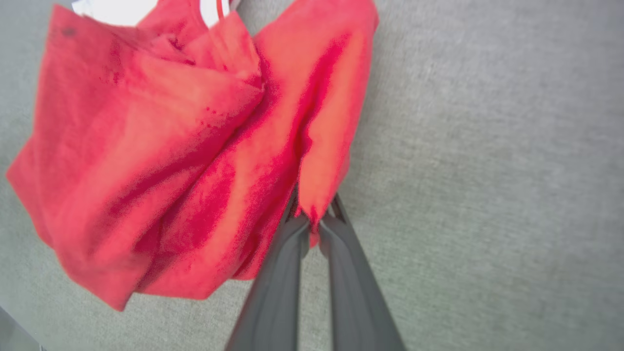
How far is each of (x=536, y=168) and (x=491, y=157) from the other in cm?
2.1

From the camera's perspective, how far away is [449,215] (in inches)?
4.62

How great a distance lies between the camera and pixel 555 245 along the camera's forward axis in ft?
0.347

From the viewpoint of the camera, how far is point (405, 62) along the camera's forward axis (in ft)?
0.444

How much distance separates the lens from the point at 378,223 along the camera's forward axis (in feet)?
0.408

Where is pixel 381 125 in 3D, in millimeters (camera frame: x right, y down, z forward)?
(39, -26, 132)

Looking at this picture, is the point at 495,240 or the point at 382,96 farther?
the point at 382,96

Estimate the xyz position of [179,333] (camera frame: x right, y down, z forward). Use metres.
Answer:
(-0.084, 0.104, 0.148)

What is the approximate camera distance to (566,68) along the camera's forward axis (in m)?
0.117

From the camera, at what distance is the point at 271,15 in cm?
16.2

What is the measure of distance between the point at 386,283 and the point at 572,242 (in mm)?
89

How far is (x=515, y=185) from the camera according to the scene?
11.3 centimetres

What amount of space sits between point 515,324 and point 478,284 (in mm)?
24

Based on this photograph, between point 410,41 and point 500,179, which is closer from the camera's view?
point 500,179

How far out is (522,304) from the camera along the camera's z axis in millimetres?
106

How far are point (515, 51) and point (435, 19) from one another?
0.047 metres

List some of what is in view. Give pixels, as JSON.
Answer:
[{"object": "red cloth", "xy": [194, 146]}]
